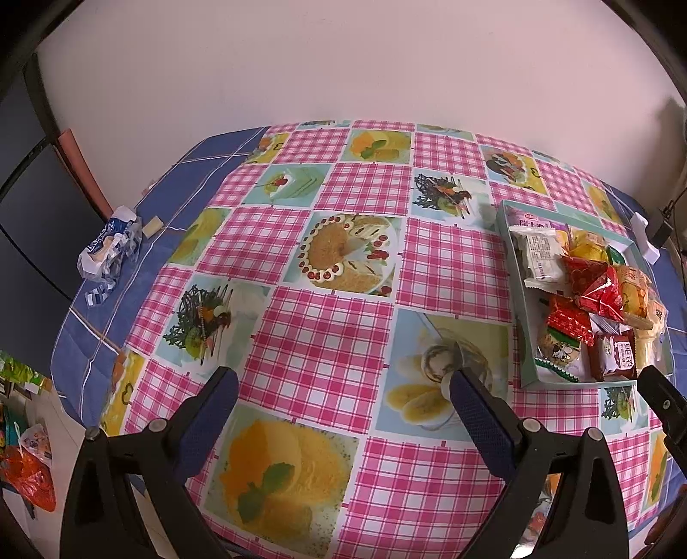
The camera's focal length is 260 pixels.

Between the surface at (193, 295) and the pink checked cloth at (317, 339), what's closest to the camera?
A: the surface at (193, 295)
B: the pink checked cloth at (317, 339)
B
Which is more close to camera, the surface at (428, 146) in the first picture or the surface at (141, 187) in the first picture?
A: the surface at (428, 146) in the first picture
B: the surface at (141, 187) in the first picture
A
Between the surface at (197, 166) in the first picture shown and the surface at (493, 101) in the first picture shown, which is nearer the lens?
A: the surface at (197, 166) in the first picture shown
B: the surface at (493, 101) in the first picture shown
B
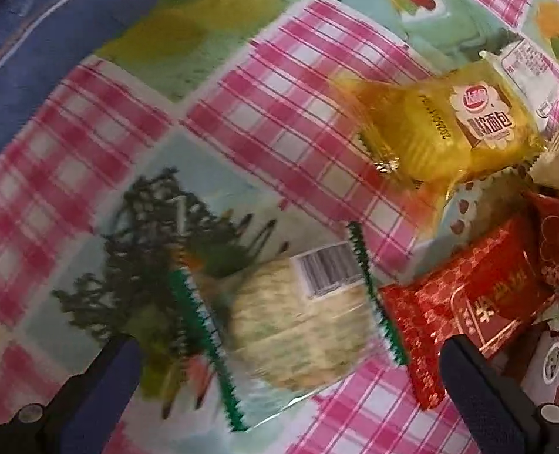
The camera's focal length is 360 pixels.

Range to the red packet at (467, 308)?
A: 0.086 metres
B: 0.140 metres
B
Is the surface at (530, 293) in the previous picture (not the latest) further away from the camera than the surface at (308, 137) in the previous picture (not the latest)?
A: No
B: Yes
A
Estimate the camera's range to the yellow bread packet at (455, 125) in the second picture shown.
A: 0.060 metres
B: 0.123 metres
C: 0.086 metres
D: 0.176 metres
B
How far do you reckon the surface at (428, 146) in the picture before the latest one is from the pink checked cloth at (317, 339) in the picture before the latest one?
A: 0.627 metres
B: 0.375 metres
B
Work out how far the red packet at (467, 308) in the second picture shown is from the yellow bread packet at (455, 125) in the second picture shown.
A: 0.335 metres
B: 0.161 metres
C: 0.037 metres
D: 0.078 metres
D
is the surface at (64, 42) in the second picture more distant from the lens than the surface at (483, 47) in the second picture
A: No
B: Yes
A
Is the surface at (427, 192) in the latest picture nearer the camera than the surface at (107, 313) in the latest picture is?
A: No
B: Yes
A
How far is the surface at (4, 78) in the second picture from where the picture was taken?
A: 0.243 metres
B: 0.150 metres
B
